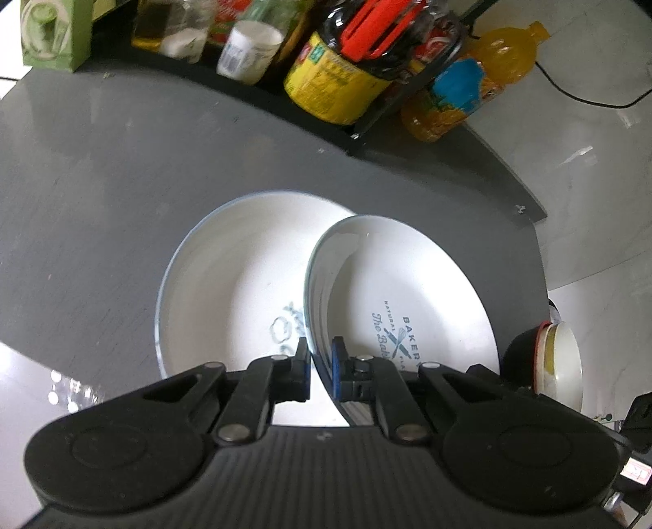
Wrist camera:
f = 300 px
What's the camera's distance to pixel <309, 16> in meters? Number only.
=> 0.229
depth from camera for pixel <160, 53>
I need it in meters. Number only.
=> 0.225
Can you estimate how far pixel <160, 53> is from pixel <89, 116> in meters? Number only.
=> 0.104
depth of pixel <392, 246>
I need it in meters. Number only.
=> 0.216
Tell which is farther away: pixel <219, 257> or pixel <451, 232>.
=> pixel <451, 232>
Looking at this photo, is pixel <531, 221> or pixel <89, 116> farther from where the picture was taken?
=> pixel <531, 221>
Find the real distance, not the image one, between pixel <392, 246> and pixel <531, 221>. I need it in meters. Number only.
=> 0.660
